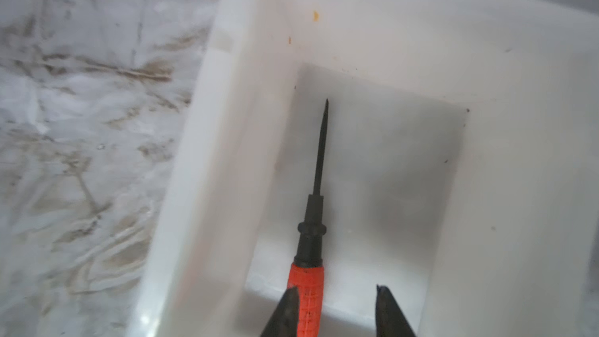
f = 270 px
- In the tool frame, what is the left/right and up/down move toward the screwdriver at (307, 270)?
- left 1.6 cm, then down 2.3 cm
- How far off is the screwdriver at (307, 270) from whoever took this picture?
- approx. 13.5 cm
